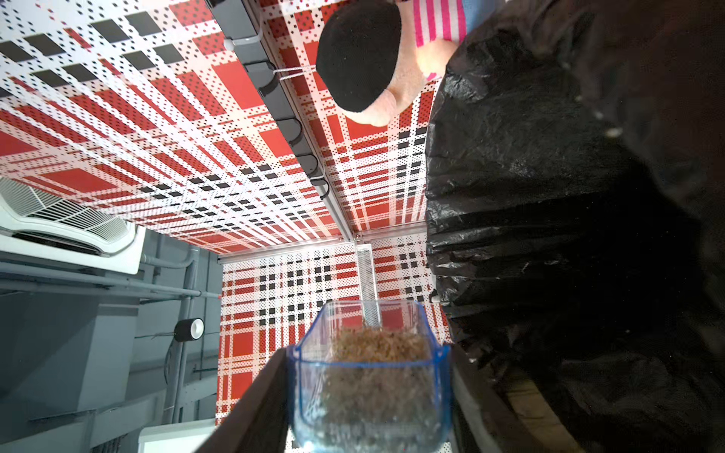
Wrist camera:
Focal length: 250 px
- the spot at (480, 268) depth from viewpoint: 0.23 meters
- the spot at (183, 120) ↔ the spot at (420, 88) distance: 0.34 meters
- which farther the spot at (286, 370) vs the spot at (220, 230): The spot at (220, 230)
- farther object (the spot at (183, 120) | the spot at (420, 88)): The spot at (183, 120)
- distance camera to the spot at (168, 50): 0.28 meters
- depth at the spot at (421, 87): 0.25 meters
